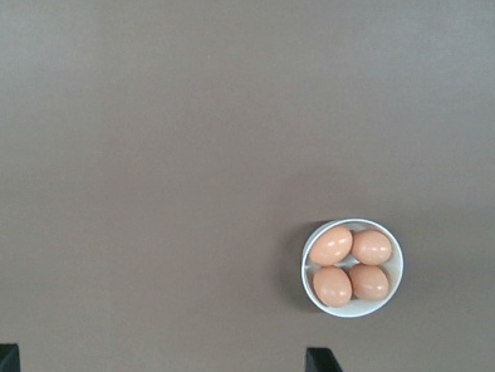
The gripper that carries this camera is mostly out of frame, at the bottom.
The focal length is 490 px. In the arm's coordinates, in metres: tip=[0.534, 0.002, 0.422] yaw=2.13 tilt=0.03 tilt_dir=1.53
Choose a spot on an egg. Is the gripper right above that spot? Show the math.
Egg: pixel (331, 282)
Going straight down, the gripper lands at: (178, 184)
Gap right in the image: about 0.176 m
Gap up in the image: about -0.111 m
Image right, in the arm's axes = (cos(yaw), sin(yaw)) = (cos(2.13), sin(2.13)) = (-0.531, 0.848)
Image up, in the arm's axes = (-sin(yaw), cos(yaw)) = (-0.848, -0.531)
Move = gap right * image right + gap up * image up = 0.176 * (-0.531, 0.848) + (-0.111) * (-0.848, -0.531) = (0.001, 0.208) m
Goal = tip + move = (0.534, 0.002) + (0.001, 0.208) = (0.535, 0.210) m
Length of the move = sqrt(0.001^2 + 0.208^2) = 0.208 m
Lined up (within 0.02 m)? 0.208 >= 0.02, so no
